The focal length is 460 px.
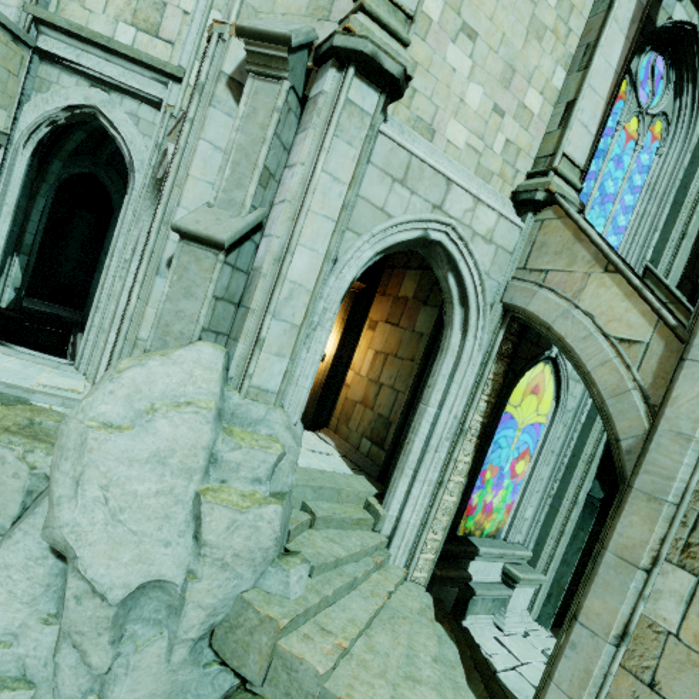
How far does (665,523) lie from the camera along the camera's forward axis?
522cm

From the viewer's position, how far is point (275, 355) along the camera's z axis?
20.0 ft

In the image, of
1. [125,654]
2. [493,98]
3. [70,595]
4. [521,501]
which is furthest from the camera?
[521,501]

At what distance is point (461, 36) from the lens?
7.35m

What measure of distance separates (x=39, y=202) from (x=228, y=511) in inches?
620

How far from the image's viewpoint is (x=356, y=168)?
6180 mm

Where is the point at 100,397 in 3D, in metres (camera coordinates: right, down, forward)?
(-2.82, 0.55, 5.02)

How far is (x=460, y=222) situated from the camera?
7.52 metres

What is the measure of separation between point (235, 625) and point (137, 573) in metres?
1.47

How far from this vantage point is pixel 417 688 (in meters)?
5.65

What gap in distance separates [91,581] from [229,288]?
3868 mm

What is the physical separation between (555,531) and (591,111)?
8688 millimetres

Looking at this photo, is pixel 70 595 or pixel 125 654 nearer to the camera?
pixel 70 595

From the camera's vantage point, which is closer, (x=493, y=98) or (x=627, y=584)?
(x=627, y=584)

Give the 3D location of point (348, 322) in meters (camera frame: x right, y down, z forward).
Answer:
(-0.06, -0.73, 12.85)

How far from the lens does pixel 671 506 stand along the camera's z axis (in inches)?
206

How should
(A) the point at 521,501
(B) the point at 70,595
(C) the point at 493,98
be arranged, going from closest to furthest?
(B) the point at 70,595 → (C) the point at 493,98 → (A) the point at 521,501

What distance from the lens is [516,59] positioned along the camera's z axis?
7.95m

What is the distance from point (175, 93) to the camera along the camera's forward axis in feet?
33.8

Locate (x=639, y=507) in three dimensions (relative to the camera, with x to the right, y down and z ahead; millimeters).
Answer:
(3455, 1896, 5442)

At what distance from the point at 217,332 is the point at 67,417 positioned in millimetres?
2198

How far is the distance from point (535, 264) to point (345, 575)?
5941mm

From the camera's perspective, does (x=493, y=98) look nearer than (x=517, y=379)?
Yes
